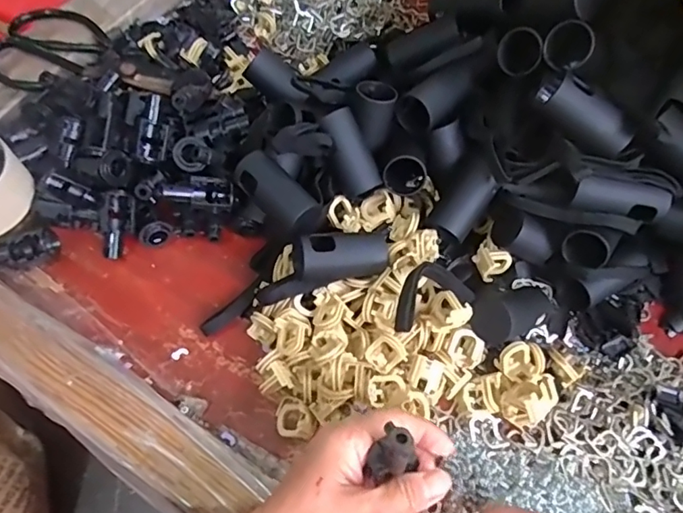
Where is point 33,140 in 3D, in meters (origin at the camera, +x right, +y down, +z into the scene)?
(-0.259, -0.098, 0.426)

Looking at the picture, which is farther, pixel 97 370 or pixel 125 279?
pixel 125 279

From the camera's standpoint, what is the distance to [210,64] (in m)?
0.47

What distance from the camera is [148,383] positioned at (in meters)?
0.36

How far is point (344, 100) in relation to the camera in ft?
1.23

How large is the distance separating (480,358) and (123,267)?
0.919 feet

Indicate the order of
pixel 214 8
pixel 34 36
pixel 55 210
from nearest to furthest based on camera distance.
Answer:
pixel 55 210, pixel 34 36, pixel 214 8

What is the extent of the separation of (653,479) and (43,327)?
42.3cm

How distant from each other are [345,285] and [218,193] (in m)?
0.13

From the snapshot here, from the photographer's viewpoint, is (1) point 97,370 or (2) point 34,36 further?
(2) point 34,36

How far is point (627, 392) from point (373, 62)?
326 mm

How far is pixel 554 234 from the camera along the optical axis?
368mm

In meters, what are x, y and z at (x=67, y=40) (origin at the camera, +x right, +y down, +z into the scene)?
(-0.254, -0.201, 0.470)

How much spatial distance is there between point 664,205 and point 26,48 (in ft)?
1.75

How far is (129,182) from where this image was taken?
1.318 feet

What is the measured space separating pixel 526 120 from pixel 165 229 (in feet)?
0.94

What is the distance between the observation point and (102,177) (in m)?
0.38

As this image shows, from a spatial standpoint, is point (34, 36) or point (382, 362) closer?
point (382, 362)

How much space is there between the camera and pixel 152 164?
1.327 feet

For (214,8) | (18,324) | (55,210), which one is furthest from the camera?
(214,8)

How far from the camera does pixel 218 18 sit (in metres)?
0.52

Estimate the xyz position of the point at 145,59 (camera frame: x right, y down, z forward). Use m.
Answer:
(-0.182, -0.183, 0.470)

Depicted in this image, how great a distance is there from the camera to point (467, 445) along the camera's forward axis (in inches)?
13.20
